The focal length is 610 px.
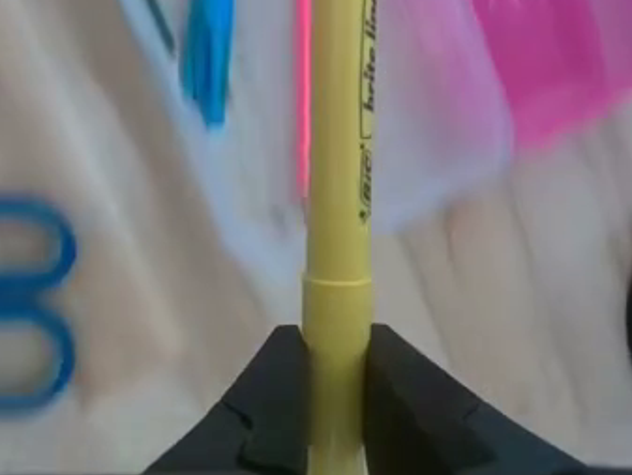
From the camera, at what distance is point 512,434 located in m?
0.068

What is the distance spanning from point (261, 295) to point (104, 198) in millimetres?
75

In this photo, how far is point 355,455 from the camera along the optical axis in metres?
0.093

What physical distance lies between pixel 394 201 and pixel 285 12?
0.094 meters

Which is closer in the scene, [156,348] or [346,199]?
[346,199]

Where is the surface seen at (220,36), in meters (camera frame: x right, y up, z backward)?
(-0.037, 0.076, -0.229)

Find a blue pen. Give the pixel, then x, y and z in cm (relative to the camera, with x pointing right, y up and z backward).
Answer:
(210, 17), at (-4.0, 8.2, -22.7)

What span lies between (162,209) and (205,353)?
6.0 centimetres

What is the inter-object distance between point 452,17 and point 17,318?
0.681 ft

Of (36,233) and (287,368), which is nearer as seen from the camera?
(287,368)

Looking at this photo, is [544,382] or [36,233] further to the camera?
[544,382]

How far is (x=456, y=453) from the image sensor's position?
64 mm

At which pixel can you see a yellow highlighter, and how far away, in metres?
[336, 128], 0.089 metres

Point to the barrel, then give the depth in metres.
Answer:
[336,310], 0.091 metres

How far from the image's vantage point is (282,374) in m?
0.083

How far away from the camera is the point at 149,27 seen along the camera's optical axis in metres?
0.228

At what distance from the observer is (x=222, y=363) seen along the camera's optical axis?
0.795 feet

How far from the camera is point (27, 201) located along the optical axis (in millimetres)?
200

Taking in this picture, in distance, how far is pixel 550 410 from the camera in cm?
33.4

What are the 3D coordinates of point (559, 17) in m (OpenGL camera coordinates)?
(0.129, 0.117, -0.335)
